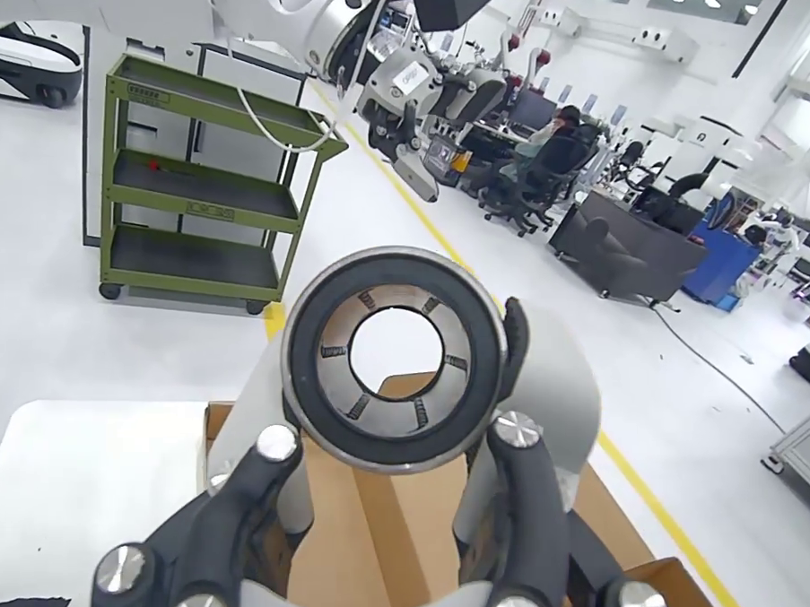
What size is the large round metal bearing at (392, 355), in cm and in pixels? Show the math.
Real span ≈ 5.1 cm
Edges: (371, 469), (413, 249)
Span in pixels = √((413 - 371)² + (469 - 249)²) = 224 px
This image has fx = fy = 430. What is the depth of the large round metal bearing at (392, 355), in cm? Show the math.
Depth = focal length · real span / span in pixels = 430 · 5.1 / 224 = 9.8 cm
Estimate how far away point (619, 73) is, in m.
5.26
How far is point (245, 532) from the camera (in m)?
0.07
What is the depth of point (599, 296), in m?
2.98
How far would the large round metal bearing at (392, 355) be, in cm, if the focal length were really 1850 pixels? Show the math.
Depth = focal length · real span / span in pixels = 1850 · 5.1 / 224 = 42.1 cm
